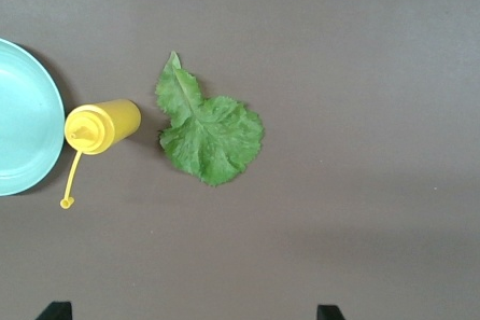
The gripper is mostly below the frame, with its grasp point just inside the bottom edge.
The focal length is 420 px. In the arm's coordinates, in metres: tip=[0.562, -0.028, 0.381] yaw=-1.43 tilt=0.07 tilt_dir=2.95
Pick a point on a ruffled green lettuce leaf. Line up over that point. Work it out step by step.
Ruffled green lettuce leaf: at (206, 131)
Spot straight below the gripper: (220, 156)
Gap right in the picture ≈ -0.018 m
Gap up in the picture ≈ 0.032 m
Picture right, in the arm's axes = (cos(yaw), sin(yaw)) = (cos(-1.43), sin(-1.43)) = (0.140, -0.990)
Picture up, in the arm's axes = (-sin(yaw), cos(yaw)) = (0.990, 0.140)
Move = gap right * picture right + gap up * picture up = -0.018 * (0.140, -0.990) + 0.032 * (0.990, 0.140) = (0.029, 0.022) m
Goal = tip + move = (0.562, -0.028) + (0.029, 0.022) = (0.591, -0.006) m
Length of the move = sqrt(0.029^2 + 0.022^2) = 0.036 m
Lined up to begin with (within 0.02 m)? 0.036 >= 0.02, so no
